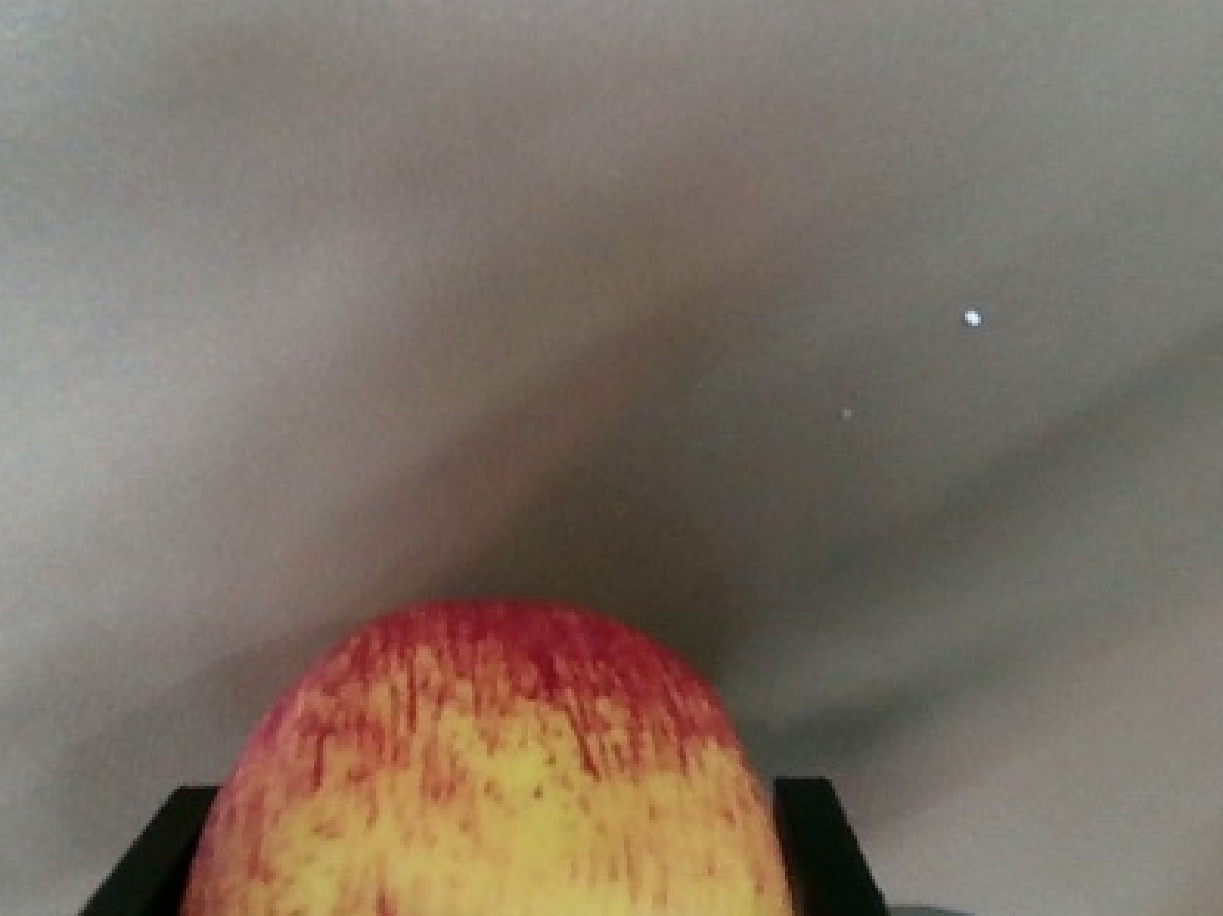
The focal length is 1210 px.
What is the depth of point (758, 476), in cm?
15.5
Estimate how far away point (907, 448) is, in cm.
15.7
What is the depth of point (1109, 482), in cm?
16.3
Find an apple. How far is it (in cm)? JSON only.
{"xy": [488, 883], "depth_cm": 10.8}
